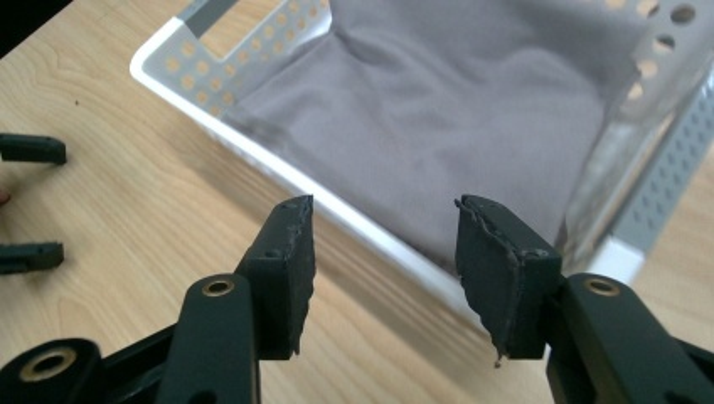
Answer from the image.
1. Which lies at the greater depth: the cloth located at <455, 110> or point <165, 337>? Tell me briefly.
I think the cloth located at <455, 110>.
